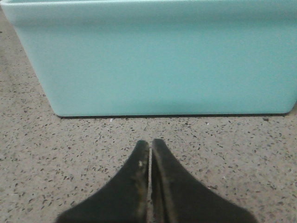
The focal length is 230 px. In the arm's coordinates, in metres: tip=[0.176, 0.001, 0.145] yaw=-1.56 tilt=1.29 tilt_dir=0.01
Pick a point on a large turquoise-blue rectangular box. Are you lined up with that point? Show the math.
Large turquoise-blue rectangular box: at (157, 61)
Going straight down, the gripper lands at: (145, 212)
Error right in the image ≈ 0.007 m
Error up in the image ≈ 0.088 m
Image right, in the arm's axes = (cos(yaw), sin(yaw)) = (cos(-1.56), sin(-1.56)) = (0.011, -1.000)
Image up, in the arm's axes = (-sin(yaw), cos(yaw)) = (1.000, 0.011)
Move = error right * image right + error up * image up = 0.007 * (0.011, -1.000) + 0.088 * (1.000, 0.011) = (0.088, -0.006) m
New position = tip + move = (0.176, 0.001) + (0.088, -0.006) = (0.264, -0.005) m
Distance to move = sqrt(0.088^2 + (-0.006)^2) = 0.088 m
Lined up (within 0.02 m)? 0.088 >= 0.02, so no
